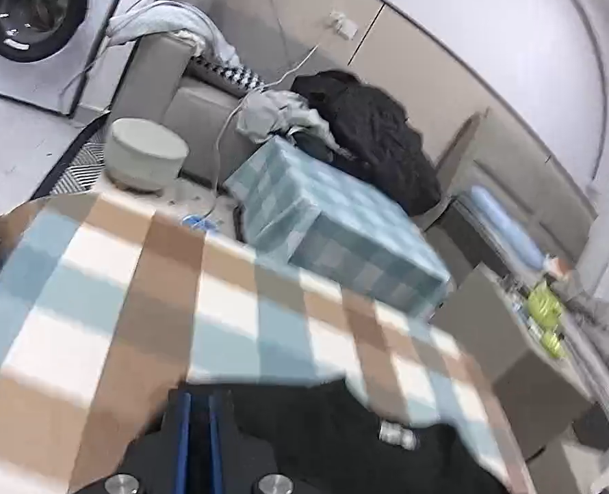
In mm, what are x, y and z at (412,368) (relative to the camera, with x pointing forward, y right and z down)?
(599, 166, 172)

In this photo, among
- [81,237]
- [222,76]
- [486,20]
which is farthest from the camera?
[486,20]

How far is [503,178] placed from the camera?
3.075 m

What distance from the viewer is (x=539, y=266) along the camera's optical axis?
2.765 metres

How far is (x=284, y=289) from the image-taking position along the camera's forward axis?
21.72 inches

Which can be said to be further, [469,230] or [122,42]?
[469,230]

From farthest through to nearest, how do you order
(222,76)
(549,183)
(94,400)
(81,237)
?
(549,183), (222,76), (81,237), (94,400)

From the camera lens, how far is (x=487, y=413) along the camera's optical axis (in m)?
0.651

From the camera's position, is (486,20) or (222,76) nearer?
(222,76)

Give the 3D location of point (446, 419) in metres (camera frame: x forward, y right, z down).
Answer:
(0.549, 0.215, 0.233)

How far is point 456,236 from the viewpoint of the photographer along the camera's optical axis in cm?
281.5

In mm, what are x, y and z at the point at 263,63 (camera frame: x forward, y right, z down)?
(2318, -188, -1074)

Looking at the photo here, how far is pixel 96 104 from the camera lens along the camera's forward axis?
5.758 feet

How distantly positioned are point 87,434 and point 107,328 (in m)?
0.107

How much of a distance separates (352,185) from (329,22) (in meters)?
1.218

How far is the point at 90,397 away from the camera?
270 mm

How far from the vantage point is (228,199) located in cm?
188.7

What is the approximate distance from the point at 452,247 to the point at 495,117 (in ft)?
3.379

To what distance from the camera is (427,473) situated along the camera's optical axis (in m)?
0.410

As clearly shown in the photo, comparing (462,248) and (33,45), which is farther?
(462,248)

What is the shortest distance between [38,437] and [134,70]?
63.34 inches

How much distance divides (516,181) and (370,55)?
5.105 ft

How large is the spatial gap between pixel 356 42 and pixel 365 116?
75.1 cm
